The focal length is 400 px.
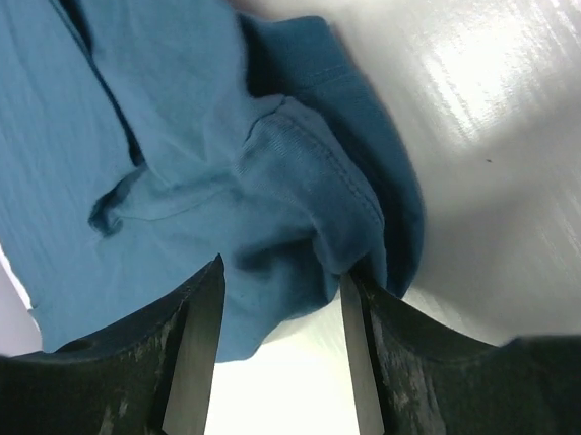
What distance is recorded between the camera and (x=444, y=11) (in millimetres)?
101

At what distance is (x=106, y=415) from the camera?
0.196 feet

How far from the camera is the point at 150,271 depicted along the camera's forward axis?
25.5 centimetres

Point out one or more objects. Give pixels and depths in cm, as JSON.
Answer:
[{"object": "teal shirt", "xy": [276, 197], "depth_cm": 14.3}]

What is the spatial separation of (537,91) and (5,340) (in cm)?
84.4

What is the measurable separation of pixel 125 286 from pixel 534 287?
265mm

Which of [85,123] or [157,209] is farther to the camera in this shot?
[85,123]

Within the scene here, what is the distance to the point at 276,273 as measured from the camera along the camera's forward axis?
160mm

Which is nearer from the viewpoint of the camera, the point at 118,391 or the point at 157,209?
the point at 118,391

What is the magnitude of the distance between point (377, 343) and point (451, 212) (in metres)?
0.05

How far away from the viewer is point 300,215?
143 millimetres

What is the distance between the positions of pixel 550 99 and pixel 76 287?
1.326 ft

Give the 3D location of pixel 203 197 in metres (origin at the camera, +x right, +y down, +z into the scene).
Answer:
(-0.039, -0.009, 0.179)

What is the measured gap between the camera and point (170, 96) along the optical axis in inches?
6.69

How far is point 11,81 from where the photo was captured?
30.6cm

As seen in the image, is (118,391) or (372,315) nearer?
(118,391)

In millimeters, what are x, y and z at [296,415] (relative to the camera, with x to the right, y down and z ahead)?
(3, 109, 218)

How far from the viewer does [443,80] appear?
0.351 feet
